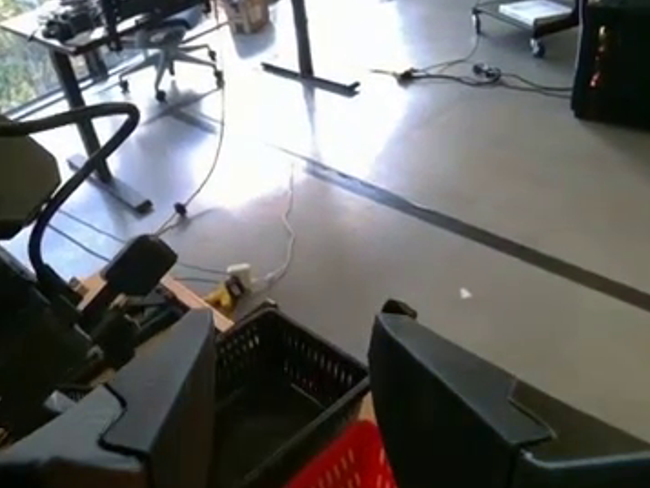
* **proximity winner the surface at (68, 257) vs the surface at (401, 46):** the surface at (68, 257)
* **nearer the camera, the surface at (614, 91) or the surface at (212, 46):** the surface at (614, 91)
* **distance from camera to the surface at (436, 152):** 279 cm
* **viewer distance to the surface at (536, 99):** 310 cm
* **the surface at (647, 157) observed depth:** 256 cm
